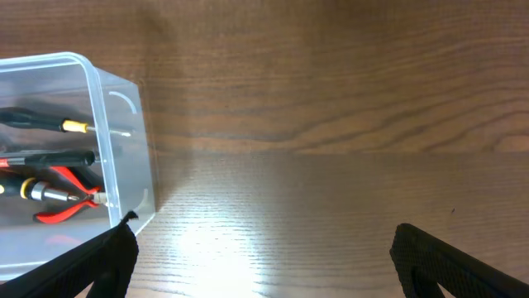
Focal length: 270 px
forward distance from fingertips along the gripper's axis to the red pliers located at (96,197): 19 centimeters
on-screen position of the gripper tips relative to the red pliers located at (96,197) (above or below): below
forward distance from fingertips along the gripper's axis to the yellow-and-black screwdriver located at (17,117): 22 centimeters
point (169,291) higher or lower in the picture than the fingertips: lower
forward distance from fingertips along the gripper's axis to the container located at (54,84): 24 centimeters
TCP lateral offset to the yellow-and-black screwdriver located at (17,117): left 29 centimeters
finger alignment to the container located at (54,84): left 25 centimeters, then up 1 centimeter
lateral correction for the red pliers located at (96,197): left
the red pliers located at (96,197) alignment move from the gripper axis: left 20 centimeters, then down 11 centimeters
